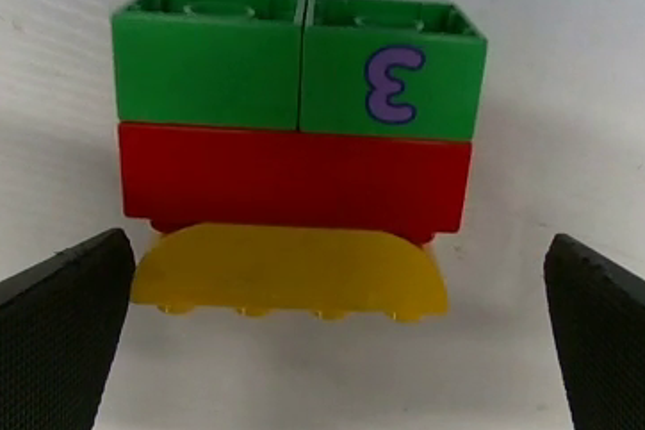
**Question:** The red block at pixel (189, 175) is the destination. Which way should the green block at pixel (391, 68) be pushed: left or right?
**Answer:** left

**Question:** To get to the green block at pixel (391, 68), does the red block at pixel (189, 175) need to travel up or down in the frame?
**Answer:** up

